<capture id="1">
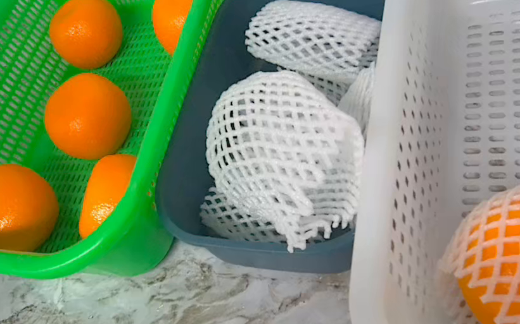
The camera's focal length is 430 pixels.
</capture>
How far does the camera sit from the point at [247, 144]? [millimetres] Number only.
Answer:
262
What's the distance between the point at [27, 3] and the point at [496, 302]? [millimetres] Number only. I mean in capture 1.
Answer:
513
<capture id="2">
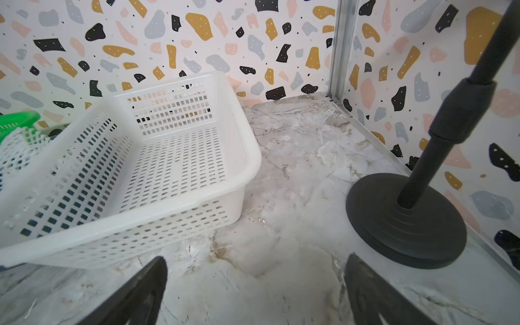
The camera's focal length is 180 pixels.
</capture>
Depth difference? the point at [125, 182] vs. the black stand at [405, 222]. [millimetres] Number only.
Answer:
129
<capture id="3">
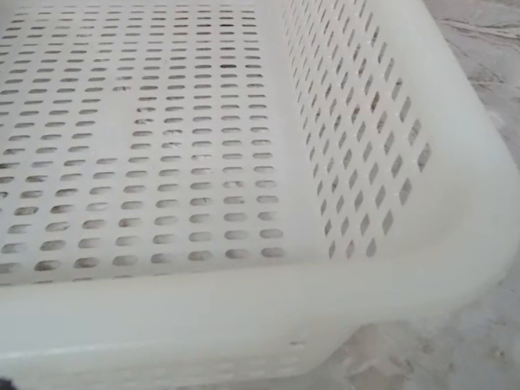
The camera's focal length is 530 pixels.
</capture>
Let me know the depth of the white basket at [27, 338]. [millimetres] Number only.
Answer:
109
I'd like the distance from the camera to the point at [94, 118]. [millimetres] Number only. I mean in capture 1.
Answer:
390
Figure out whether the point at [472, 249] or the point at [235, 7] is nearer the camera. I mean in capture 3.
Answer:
point at [472, 249]
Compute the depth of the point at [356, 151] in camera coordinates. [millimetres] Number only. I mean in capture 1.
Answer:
225
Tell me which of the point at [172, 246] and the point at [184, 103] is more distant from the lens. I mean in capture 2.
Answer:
point at [184, 103]
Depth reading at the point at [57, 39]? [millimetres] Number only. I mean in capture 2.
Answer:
409
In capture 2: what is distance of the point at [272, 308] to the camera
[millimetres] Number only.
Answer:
176
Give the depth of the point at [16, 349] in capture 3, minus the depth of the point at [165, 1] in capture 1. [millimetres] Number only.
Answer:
-320
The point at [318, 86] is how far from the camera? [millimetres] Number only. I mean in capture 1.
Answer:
343
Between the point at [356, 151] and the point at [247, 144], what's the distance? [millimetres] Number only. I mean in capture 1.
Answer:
69
